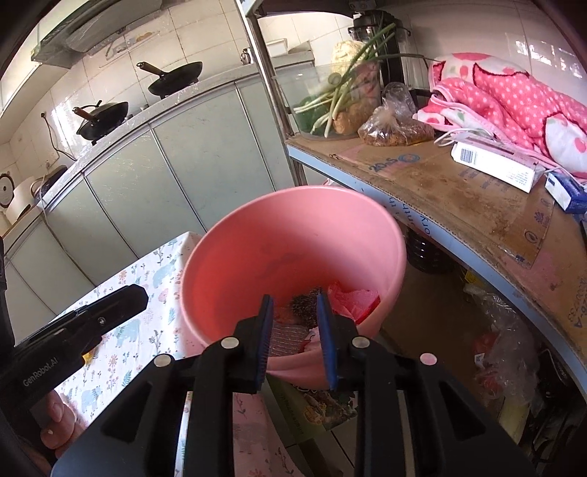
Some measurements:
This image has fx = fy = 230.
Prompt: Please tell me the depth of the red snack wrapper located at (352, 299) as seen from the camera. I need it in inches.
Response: Looking through the camera, the red snack wrapper located at (352, 299) is about 12.1 in away.

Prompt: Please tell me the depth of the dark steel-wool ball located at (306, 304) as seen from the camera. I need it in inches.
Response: Looking through the camera, the dark steel-wool ball located at (306, 304) is about 13.9 in away.

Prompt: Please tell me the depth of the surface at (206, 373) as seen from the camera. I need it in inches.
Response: Looking through the camera, the surface at (206, 373) is about 2.4 in away.

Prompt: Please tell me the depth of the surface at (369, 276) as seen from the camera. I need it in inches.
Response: Looking through the camera, the surface at (369, 276) is about 11.5 in away.

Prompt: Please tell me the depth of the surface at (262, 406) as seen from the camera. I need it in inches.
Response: Looking through the camera, the surface at (262, 406) is about 8.3 in away.

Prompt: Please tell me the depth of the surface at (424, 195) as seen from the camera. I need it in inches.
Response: Looking through the camera, the surface at (424, 195) is about 8.2 in away.

